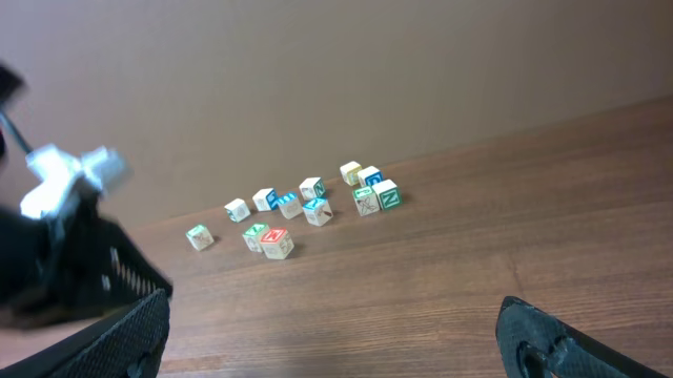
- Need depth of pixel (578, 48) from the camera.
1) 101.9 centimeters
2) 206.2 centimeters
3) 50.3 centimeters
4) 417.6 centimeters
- 3
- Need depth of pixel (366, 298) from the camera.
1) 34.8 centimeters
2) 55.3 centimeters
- 1
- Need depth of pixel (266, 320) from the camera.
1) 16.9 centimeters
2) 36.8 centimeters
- 2
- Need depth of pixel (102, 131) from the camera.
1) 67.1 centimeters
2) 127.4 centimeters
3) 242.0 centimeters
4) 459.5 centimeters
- 1
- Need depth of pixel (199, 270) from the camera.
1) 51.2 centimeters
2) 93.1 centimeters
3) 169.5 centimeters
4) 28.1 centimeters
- 1
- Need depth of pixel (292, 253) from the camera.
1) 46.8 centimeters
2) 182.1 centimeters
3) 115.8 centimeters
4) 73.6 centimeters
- 1
